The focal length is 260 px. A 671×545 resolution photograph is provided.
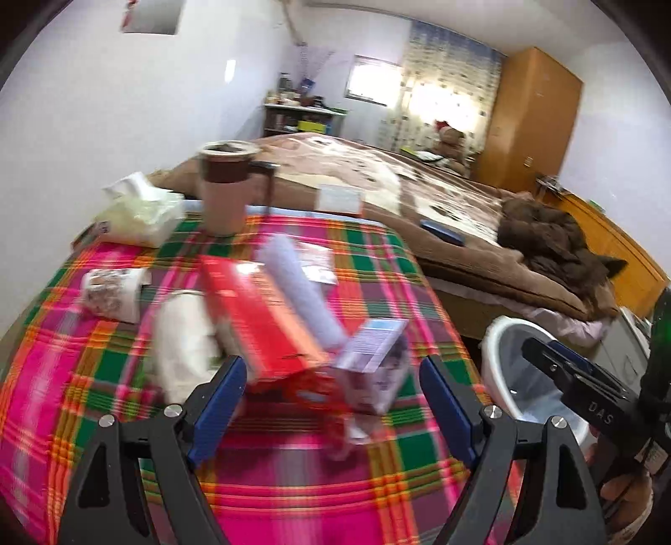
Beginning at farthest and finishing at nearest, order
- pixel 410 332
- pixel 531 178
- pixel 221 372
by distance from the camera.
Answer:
1. pixel 531 178
2. pixel 410 332
3. pixel 221 372

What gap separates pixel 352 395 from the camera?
7.15 inches

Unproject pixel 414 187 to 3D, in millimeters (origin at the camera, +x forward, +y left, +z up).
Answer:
(1097, -385, 478)

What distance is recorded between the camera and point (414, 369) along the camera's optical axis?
250mm

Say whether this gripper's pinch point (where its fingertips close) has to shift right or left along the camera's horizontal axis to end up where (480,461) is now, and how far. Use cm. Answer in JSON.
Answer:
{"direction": "right", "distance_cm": 4.0}

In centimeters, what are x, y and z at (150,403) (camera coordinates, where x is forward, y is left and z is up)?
(16.3, 15.2, -9.5)

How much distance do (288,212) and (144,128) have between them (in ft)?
3.998

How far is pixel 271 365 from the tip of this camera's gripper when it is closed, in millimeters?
36

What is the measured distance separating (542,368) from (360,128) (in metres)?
2.763

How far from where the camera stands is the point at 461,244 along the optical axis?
69.4cm

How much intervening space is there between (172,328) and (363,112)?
9.144 ft

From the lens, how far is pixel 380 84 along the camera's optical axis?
1965mm

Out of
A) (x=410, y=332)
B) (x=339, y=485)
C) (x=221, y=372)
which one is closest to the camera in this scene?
(x=221, y=372)

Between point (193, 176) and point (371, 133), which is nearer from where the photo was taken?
point (193, 176)

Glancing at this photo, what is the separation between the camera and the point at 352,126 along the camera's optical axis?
229.1cm

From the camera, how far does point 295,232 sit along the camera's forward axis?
0.403 metres

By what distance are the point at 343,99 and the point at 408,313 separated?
2.700 metres

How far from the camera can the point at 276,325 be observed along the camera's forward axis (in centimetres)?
16.9

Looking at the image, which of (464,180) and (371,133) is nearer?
(464,180)

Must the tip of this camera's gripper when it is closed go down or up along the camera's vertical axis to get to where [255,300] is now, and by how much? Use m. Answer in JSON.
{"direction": "up", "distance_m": 0.028}

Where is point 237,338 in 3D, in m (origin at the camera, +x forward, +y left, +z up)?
(0.141, 0.055, -0.028)

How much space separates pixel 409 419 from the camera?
0.678 feet

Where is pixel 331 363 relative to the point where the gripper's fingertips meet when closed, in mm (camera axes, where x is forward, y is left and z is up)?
(56, 0, -20)

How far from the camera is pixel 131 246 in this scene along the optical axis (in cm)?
29.8

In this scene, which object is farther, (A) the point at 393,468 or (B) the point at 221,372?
(A) the point at 393,468

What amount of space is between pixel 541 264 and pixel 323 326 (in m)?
0.907

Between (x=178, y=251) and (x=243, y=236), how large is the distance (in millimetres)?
103
